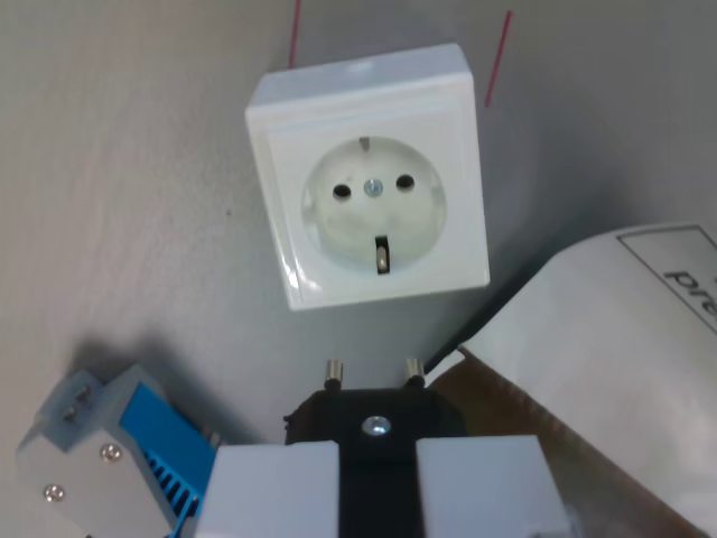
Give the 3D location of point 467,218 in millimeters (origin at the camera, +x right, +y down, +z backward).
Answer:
(30, -18, -189)

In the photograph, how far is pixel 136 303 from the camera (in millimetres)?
260

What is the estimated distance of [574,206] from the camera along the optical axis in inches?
9.48

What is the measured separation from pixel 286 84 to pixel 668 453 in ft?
0.668

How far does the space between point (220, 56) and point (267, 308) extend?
92mm

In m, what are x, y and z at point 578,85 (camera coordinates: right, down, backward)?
(0.071, -0.064, -0.223)

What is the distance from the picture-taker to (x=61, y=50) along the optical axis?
0.721 feet

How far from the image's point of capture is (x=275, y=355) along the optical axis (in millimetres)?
269

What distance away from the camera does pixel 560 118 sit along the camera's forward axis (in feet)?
0.746

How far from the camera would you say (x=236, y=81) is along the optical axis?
0.223m

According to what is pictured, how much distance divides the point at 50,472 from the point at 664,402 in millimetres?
226

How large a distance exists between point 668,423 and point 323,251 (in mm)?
159

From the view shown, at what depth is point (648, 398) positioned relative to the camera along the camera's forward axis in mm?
259

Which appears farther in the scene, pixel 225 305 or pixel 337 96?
pixel 225 305

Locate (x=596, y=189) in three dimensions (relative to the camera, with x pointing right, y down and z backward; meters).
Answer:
(0.082, -0.033, -0.238)

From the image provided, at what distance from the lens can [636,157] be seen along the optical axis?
0.764 ft

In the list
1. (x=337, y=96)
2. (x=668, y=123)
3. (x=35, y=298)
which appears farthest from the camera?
(x=35, y=298)

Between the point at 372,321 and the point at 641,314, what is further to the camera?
the point at 372,321

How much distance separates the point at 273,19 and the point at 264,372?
132 millimetres

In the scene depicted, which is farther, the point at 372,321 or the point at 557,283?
the point at 372,321

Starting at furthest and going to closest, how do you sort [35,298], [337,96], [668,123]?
[35,298], [668,123], [337,96]

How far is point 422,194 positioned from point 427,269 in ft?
0.074

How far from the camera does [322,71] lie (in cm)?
20.9
